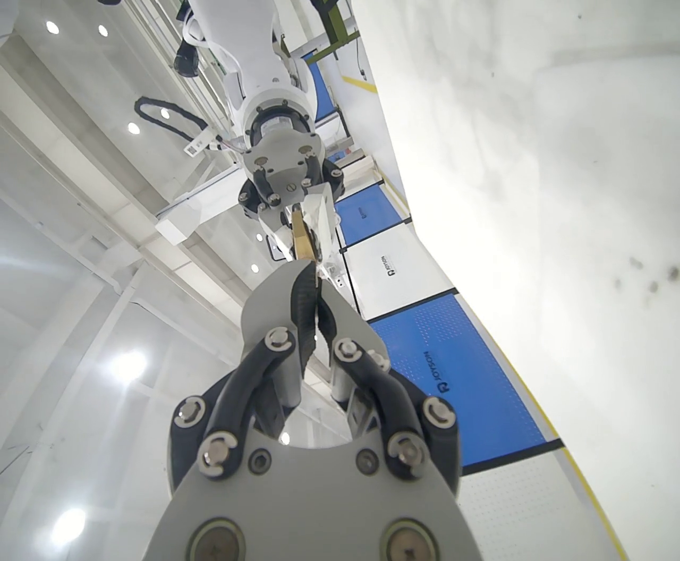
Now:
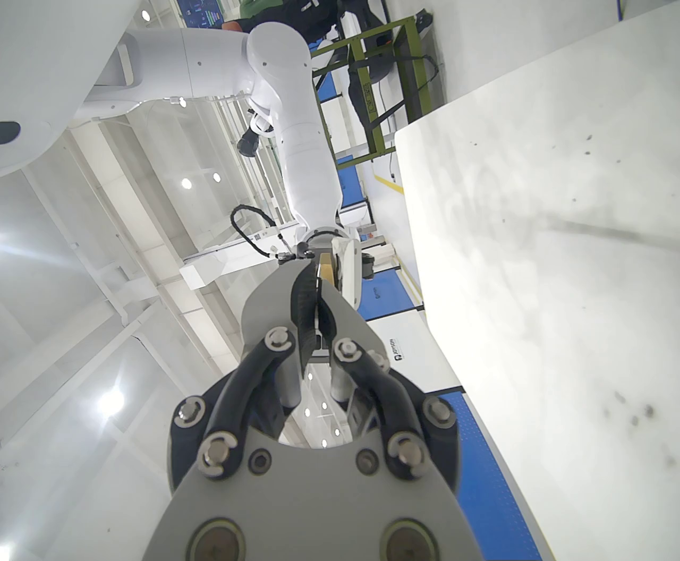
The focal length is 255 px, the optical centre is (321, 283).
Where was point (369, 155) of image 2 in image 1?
[331, 48]
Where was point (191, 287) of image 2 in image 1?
[173, 243]
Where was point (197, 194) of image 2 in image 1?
[149, 139]
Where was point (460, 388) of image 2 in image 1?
[453, 290]
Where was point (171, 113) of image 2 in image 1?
[94, 49]
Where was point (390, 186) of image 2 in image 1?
[361, 86]
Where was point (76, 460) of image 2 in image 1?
[116, 422]
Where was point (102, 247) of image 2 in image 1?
[67, 220]
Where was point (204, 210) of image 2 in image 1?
[162, 155]
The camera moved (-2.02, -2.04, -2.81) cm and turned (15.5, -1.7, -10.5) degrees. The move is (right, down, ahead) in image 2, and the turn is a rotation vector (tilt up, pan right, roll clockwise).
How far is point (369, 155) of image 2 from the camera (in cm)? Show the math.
Match in image 1: (331, 48)
Lens distortion: too large to triangulate
Estimated depth ≈ 163.1 cm
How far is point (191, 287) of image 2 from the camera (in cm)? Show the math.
Match in image 1: (173, 243)
Lens distortion: small
With the camera's turn undone = (173, 243) rotated by (-15.5, 1.7, 10.5) degrees = (189, 287)
Shift in x = 189 − 191 = -2 px, too small to triangulate
Estimated depth ≈ 372.7 cm
